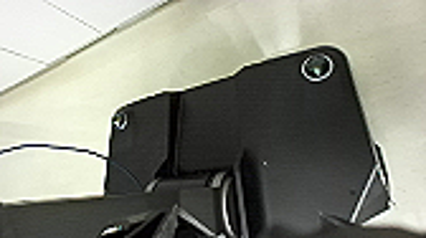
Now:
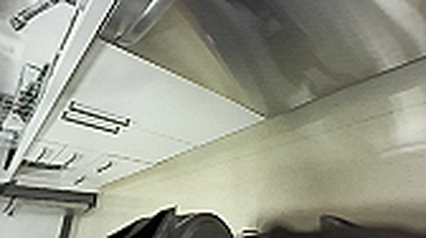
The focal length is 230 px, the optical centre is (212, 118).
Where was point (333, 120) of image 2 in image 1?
out of view
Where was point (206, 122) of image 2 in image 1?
out of view
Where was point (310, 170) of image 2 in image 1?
[222, 47]
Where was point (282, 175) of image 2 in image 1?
[195, 56]
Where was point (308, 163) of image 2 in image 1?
[221, 40]
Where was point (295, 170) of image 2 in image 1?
[208, 49]
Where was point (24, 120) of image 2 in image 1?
out of view
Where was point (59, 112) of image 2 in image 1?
out of view
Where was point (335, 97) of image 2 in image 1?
out of view
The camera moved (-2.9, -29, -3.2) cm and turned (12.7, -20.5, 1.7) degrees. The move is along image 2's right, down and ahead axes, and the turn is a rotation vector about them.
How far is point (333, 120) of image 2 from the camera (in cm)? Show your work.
In image 1: out of view, so can't triangulate
Estimated depth ≈ 87.9 cm
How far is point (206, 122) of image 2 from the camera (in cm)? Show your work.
In image 1: out of view, so can't triangulate
Estimated depth ≈ 102.5 cm
